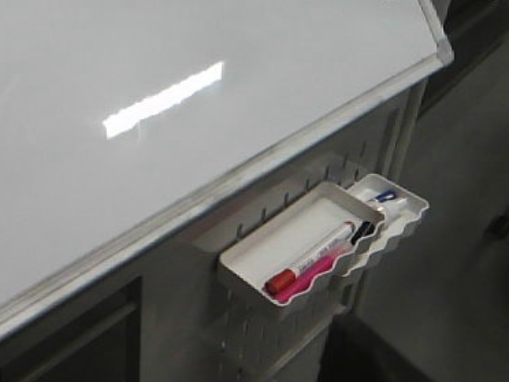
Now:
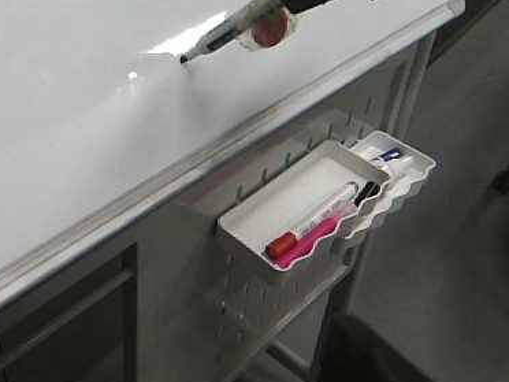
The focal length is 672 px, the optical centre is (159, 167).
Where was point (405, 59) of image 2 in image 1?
[397, 106]
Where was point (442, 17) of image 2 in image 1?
[432, 66]
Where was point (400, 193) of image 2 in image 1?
[395, 233]
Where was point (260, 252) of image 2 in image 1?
[260, 288]
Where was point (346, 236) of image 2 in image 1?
[343, 273]
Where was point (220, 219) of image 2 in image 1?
[221, 256]
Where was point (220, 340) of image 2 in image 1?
[221, 377]
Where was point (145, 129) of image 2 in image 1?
[152, 167]
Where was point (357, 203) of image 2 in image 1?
[354, 242]
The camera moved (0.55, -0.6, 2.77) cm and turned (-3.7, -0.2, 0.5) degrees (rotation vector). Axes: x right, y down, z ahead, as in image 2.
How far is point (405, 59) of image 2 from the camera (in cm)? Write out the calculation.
Same point in image 1: (397, 106)
Lens distortion: small
Without the rotation = (397, 106) rotated by (3.7, 0.2, -0.5) degrees = (401, 60)
Parallax in x = 401 - 405 = -4 px, too small to triangulate
Estimated depth ≈ 76.4 cm
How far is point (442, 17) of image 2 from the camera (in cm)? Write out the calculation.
Same point in image 1: (432, 66)
Lens distortion: small
Without the rotation = (432, 66) rotated by (3.7, 0.2, -0.5) degrees = (437, 19)
Parallax in x = 437 - 442 = -5 px, too small to triangulate
Estimated depth ≈ 72.5 cm
